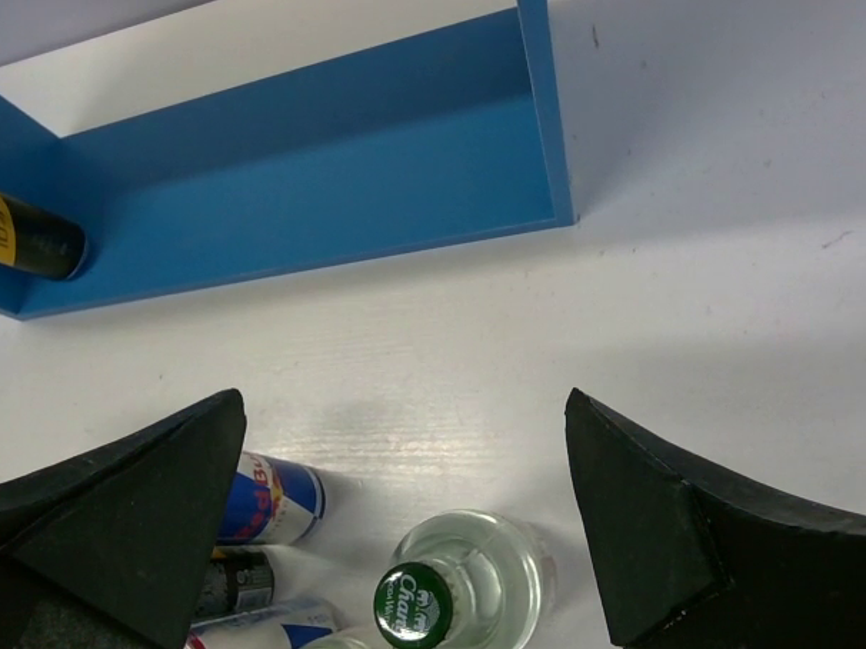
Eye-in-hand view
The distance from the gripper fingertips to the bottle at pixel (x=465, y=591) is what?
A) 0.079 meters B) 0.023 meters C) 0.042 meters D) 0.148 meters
A) 0.079 meters
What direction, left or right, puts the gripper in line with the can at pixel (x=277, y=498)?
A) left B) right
A) left
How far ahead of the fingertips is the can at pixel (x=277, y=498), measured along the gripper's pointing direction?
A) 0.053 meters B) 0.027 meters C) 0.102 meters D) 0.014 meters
A) 0.053 meters
